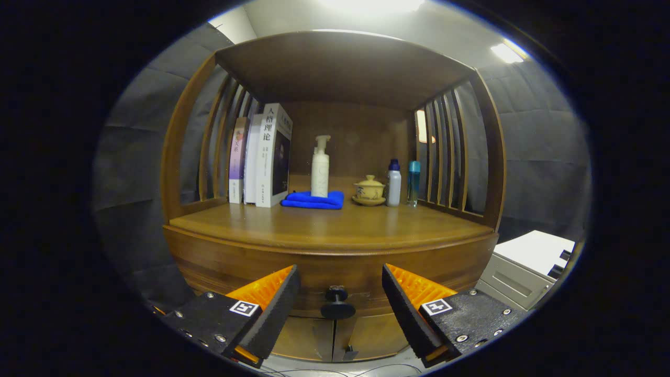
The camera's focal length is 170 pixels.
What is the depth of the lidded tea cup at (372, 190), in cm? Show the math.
True span ≈ 7.2 cm
Endpoints: (355, 190), (383, 190)
Span in the image = 383 - 355 = 28 px
Distance from the camera = focal length · true span / span in the image = 170 · 7.2 / 28 = 43.7 cm
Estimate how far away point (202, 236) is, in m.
0.163
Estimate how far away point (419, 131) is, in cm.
49.4
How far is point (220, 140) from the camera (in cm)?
28.3
